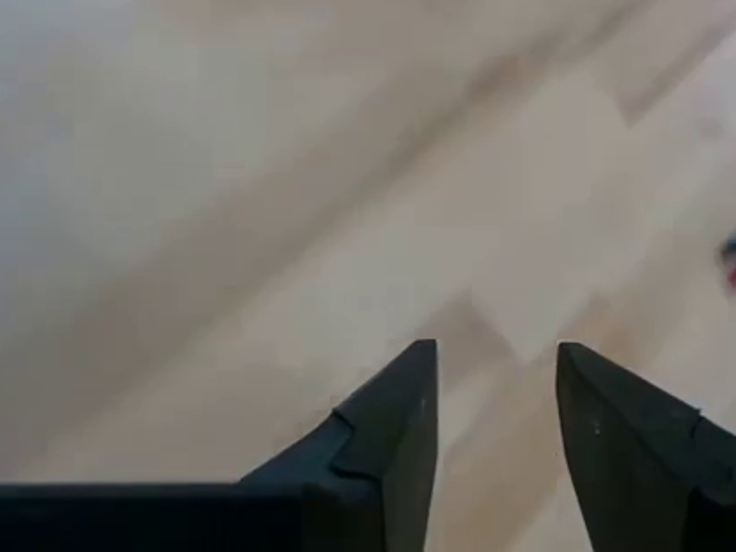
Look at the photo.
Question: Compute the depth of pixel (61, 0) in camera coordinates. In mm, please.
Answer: Approximately 221 millimeters

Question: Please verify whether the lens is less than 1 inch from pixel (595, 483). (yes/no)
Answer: No

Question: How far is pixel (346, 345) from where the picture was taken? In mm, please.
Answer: Approximately 219 millimeters

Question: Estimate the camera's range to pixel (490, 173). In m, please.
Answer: Approximately 0.248 meters

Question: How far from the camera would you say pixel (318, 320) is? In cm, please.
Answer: Approximately 21.9 centimeters

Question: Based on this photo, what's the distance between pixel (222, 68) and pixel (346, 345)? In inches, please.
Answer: Approximately 4.6 inches

